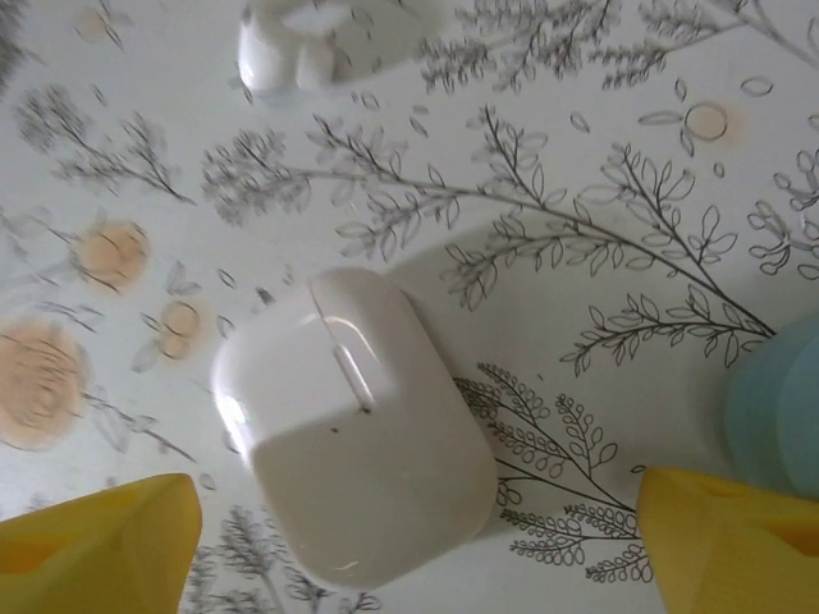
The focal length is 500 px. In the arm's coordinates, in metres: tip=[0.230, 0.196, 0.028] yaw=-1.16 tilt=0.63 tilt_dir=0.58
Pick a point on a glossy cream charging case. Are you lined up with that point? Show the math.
Glossy cream charging case: at (356, 434)
Where the gripper would land if it went straight down: (419, 496)
Offset right in the image ≈ -0.011 m
Offset up in the image ≈ 0.011 m
Image right, in the arm's axes = (cos(yaw), sin(yaw)) = (cos(-1.16), sin(-1.16)) = (0.399, -0.917)
Image up, in the arm's axes = (-sin(yaw), cos(yaw)) = (0.917, 0.399)
Move = offset right * image right + offset up * image up = -0.011 * (0.399, -0.917) + 0.011 * (0.917, 0.399) = (0.006, 0.014) m
Target = tip + move = (0.230, 0.196) + (0.006, 0.014) = (0.236, 0.210) m
Distance to move = sqrt(0.006^2 + 0.014^2) = 0.015 m
Lined up (within 0.02 m)? 0.015 < 0.02, so yes
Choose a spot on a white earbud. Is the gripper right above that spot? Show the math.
White earbud: at (279, 56)
Where the gripper would land if it went straight down: (419, 496)
Offset right in the image ≈ -0.032 m
Offset up in the image ≈ 0.098 m
Image right, in the arm's axes = (cos(yaw), sin(yaw)) = (cos(-1.16), sin(-1.16)) = (0.399, -0.917)
Image up, in the arm's axes = (-sin(yaw), cos(yaw)) = (0.917, 0.399)
Move = offset right * image right + offset up * image up = -0.032 * (0.399, -0.917) + 0.098 * (0.917, 0.399) = (0.077, 0.068) m
Target = tip + move = (0.230, 0.196) + (0.077, 0.068) = (0.307, 0.264) m
Distance to move = sqrt(0.077^2 + 0.068^2) = 0.103 m
Lined up (within 0.02 m)? 0.103 >= 0.02, so no
